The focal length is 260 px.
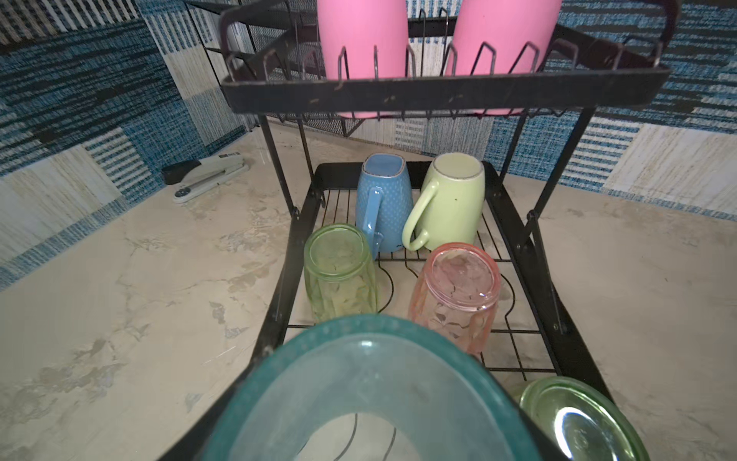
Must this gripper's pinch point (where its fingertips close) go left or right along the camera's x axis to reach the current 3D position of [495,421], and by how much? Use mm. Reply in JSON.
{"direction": "right", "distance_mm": 30}

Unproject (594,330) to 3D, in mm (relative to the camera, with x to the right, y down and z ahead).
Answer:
(265, 110, 297)

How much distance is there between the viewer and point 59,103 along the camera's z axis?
0.437m

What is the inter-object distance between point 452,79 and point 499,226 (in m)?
0.282

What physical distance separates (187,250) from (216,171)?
181 mm

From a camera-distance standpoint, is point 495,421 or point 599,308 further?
point 599,308

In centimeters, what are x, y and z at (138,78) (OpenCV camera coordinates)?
(-45.4, -28.1, 52.0)

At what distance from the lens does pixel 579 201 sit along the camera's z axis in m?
0.446

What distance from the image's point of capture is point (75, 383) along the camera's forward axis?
0.290 meters

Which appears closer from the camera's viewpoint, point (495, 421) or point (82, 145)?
point (495, 421)

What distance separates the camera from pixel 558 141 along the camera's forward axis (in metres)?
0.468

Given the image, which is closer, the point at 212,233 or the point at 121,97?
the point at 212,233

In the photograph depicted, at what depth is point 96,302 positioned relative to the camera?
35.9 centimetres

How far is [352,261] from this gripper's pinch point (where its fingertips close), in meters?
0.153

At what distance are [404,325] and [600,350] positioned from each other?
1.110 ft

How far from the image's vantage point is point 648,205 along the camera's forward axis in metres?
0.429

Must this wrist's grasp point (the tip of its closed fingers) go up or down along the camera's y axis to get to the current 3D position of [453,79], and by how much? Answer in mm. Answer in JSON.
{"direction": "up", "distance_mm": 131}

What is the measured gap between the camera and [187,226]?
0.457 meters

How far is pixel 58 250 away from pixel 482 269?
72.6cm

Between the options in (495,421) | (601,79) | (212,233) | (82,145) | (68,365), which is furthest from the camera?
(82,145)

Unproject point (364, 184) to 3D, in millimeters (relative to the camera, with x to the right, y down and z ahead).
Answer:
(0, -48, 307)

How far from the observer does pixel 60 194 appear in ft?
1.535

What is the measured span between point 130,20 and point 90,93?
14.9 cm

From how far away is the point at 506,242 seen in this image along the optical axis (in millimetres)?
361

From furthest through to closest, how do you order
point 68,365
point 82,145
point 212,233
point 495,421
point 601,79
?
point 82,145 → point 212,233 → point 68,365 → point 601,79 → point 495,421

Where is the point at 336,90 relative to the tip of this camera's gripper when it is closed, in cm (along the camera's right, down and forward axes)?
(-1.8, -12.8, 6.1)

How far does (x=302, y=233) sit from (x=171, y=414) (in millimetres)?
222
